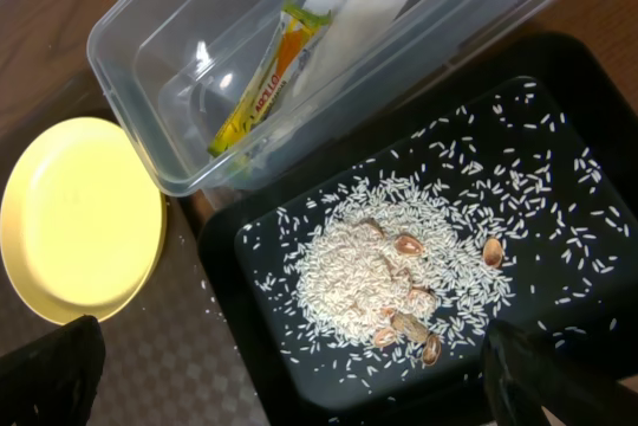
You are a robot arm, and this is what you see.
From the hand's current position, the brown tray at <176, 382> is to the left.
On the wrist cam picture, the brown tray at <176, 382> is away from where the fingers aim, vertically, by 190 mm down.
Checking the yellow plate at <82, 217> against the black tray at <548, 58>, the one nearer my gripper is the black tray.
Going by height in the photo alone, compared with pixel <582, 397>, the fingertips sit higher.
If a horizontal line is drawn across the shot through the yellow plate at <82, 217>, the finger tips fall below it.
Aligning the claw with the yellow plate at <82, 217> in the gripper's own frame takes 194 mm left and 82 mm down.
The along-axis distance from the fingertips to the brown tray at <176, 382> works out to 157 mm.
